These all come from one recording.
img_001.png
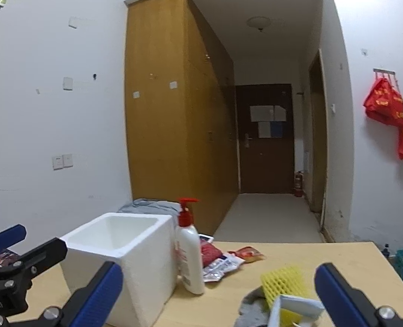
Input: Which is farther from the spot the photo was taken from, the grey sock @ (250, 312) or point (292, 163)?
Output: point (292, 163)
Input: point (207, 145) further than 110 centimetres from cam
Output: Yes.
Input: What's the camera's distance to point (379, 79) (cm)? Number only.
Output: 121
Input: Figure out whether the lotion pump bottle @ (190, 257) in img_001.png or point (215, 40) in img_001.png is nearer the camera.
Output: lotion pump bottle @ (190, 257) in img_001.png
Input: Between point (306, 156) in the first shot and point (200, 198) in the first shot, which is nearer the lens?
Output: point (200, 198) in the first shot
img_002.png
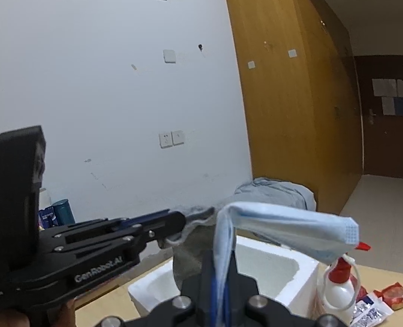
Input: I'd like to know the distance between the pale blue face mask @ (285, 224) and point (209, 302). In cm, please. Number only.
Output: 5
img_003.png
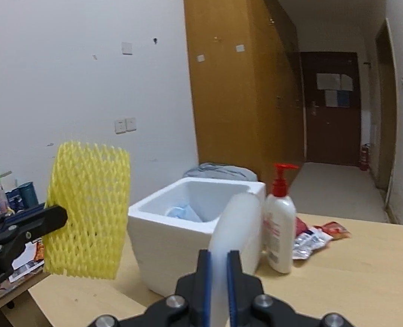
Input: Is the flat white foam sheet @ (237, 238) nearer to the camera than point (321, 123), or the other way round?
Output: flat white foam sheet @ (237, 238)
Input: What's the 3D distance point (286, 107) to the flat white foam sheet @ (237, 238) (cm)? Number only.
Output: 269
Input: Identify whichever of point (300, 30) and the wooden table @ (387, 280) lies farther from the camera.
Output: point (300, 30)
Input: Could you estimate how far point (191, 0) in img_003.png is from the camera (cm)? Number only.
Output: 174
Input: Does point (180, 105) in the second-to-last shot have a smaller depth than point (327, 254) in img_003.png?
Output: No.
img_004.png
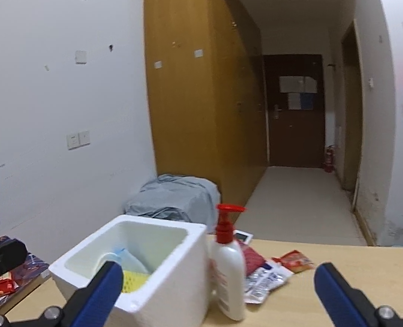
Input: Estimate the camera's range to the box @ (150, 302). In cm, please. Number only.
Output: 19
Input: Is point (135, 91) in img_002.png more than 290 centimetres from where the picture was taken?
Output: No.
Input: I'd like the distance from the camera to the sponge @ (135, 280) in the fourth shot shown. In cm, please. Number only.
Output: 33
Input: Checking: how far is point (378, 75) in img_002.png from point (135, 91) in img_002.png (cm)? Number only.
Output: 369
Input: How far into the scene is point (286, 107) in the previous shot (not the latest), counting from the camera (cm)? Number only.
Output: 254
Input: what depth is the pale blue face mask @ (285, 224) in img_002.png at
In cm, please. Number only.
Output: 10
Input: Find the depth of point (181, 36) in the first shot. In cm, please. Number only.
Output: 176
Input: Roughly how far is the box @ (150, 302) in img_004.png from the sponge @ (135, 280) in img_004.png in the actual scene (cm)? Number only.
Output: 16
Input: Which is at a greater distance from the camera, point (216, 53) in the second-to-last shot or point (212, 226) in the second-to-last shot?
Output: point (216, 53) in the second-to-last shot
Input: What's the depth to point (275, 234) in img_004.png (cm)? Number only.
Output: 190
